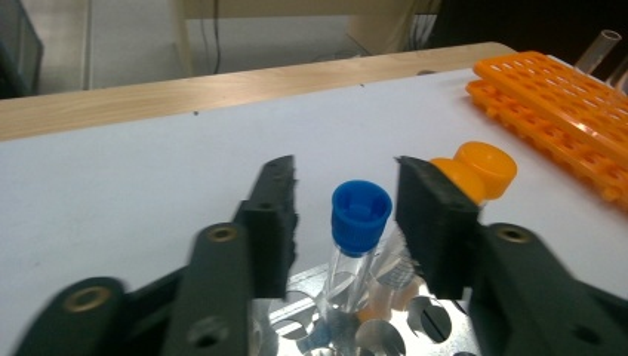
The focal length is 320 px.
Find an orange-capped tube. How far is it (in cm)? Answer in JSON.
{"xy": [485, 159], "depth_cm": 11.4}
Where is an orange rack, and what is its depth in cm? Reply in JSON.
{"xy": [563, 111], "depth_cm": 31.6}
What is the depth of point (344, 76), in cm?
45.2
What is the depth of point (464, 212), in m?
0.073
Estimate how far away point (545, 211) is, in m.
0.284
